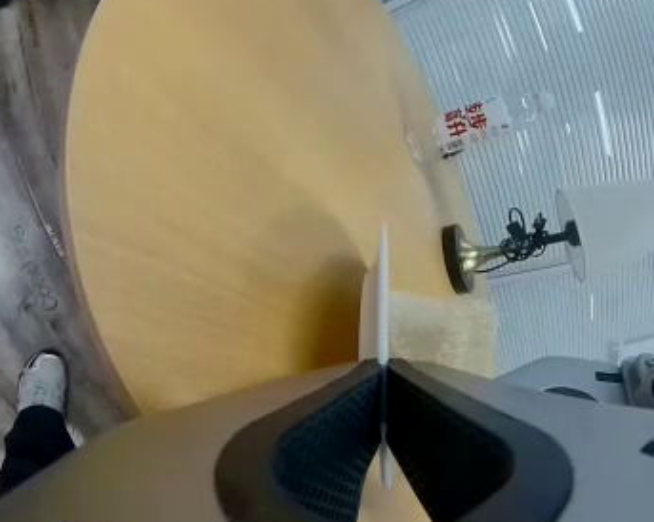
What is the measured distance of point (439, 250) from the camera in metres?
0.45

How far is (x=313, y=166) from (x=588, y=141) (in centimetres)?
97.6

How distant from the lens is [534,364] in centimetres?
12.9

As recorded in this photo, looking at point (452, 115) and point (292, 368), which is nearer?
point (292, 368)

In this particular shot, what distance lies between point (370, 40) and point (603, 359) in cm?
155.9

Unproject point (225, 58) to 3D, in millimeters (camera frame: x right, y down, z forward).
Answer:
(-69, -125, 154)

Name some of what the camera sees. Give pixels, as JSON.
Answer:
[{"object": "plate", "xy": [384, 292]}]

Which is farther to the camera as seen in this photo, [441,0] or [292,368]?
[441,0]

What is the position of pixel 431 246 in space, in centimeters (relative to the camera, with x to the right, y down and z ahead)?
(15.8, -2.0, 41.5)

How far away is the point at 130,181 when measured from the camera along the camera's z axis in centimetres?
10.9

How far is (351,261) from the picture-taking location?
233mm

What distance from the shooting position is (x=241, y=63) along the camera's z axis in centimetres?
16.4

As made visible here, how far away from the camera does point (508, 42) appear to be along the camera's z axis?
2.004ft

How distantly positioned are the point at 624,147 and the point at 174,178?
1148 millimetres

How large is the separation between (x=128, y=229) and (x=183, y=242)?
25 mm

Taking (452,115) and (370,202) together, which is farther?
(452,115)

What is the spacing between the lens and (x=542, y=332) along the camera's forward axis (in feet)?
3.38

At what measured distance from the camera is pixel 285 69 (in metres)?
0.20
